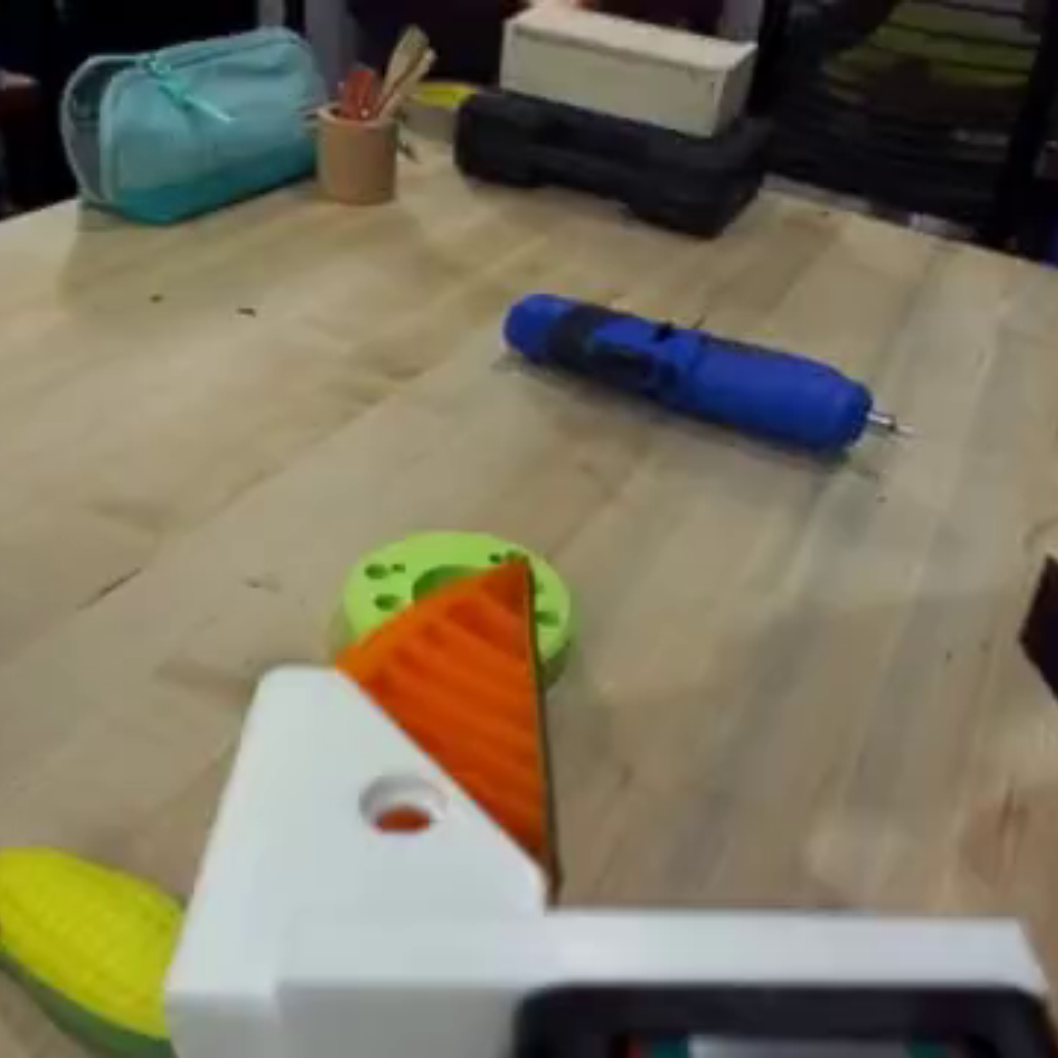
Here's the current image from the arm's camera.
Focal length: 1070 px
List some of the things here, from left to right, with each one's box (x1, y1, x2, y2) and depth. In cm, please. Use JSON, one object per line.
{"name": "teal pencil case", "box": [59, 26, 326, 223], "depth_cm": 70.8}
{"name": "wooden pencil cup", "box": [317, 106, 397, 206], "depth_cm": 78.5}
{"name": "green round plastic part", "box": [338, 532, 576, 685], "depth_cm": 41.4}
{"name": "black plastic case", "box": [456, 91, 767, 238], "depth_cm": 83.2}
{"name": "white box", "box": [500, 3, 755, 135], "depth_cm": 85.6}
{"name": "blue electric screwdriver", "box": [505, 294, 908, 453], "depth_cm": 56.7}

